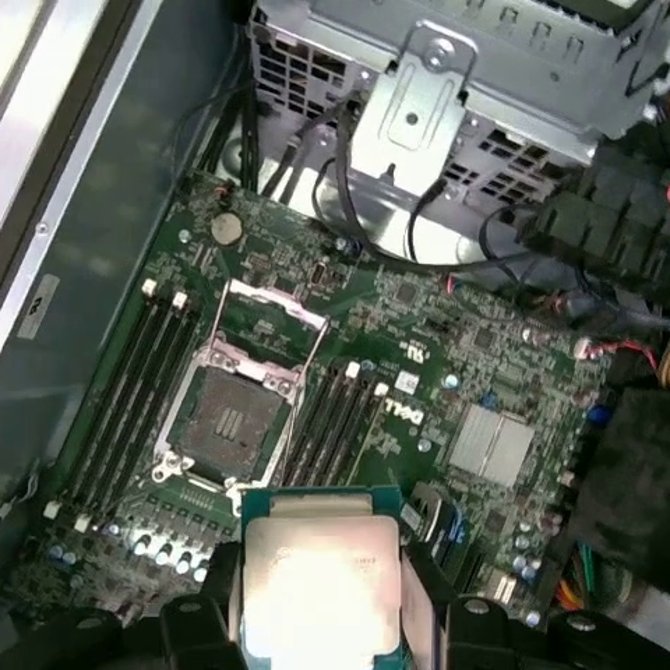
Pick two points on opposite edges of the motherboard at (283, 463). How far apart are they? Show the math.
Actual size ≈ 30.8 cm
Edge pixels: (91, 384), (540, 570)
Size in pixels = √((540 - 91)² + (570 - 384)²) = 486 px
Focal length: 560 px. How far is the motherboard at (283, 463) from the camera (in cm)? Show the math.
Distance from the camera = focal length × actual size / size in pixels = 560 × 30.8 / 486 = 35.5 cm
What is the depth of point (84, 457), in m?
0.346
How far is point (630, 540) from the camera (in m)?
0.278
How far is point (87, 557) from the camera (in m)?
0.347
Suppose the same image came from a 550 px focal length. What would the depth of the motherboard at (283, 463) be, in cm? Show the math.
Distance from the camera = focal length × actual size / size in pixels = 550 × 30.8 / 486 = 34.9 cm
